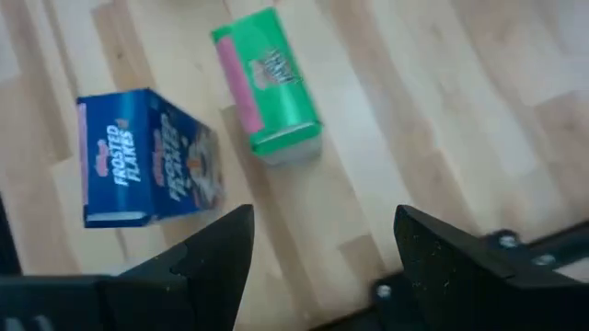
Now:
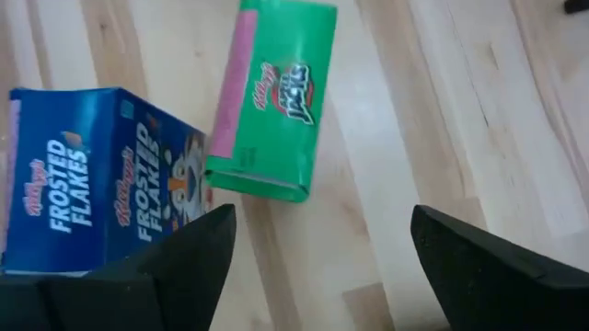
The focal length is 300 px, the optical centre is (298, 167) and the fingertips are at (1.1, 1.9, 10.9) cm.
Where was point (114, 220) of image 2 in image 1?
[154, 181]
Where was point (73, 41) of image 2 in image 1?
[96, 68]
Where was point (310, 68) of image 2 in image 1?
[279, 49]
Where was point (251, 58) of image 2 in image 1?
[241, 63]
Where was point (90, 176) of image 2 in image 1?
[136, 148]
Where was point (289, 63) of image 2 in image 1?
[265, 53]
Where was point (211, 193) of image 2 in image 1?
[220, 176]
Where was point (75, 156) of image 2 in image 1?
[124, 135]
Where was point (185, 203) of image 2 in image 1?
[200, 179]
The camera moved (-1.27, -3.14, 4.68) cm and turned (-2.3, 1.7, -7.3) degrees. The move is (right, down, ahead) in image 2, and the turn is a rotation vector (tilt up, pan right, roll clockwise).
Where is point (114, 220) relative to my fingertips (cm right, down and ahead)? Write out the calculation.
In image 1: (154, 181)
Lens distortion: small
Corrected for the turn = (154, 181) rotated by (2.3, -1.7, 7.3) degrees = (143, 150)
Parallax in y = 150 - 220 = -70 px
Pixels from centre = 150 - 167 = -17 px
Depth = (focal length * move down - pixels from centre * move ahead) / parallax = (300 * (-3.14) - (-17) * 4.68) / (-70) = (-942 - (-79.56)) / (-70) = -862.44 / (-70) = 12.3 cm
Right of the camera = (x - centre x) * depth / focal length = (114 - 298) * 12.3 / 300 = -7.5 cm
Down from the camera = (y - centre y) * depth / focal length = (220 - 167) * 12.3 / 300 = 2.2 cm
Offset = (right, down, depth) - fingertips = (-7.5, 2.2, 12.3) - (1.1, 1.9, 10.9) = (-8.6, 0.3, 1.4) cm
Would closing now pinch that exact spot? no
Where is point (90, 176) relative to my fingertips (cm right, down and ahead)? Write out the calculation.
In image 1: (136, 148)
Lens distortion: small
Corrected for the turn = (136, 148) rotated by (2.3, -1.7, 7.3) degrees = (128, 114)
Parallax in y = 114 - 176 = -62 px
Pixels from centre = 114 - 167 = -53 px
Depth = (focal length * move down - pixels from centre * move ahead) / parallax = (300 * (-3.14) - (-53) * 4.68) / (-62) = (-942 - (-248.04)) / (-62) = -693.96 / (-62) = 11.2 cm
Right of the camera = (x - centre x) * depth / focal length = (90 - 298) * 11.2 / 300 = -7.8 cm
Down from the camera = (y - centre y) * depth / focal length = (176 - 167) * 11.2 / 300 = 0.3 cm
Offset = (right, down, depth) - fingertips = (-7.8, 0.3, 11.2) - (1.1, 1.9, 10.9) = (-8.9, -1.6, 0.3) cm
Would closing now pinch that exact spot? no
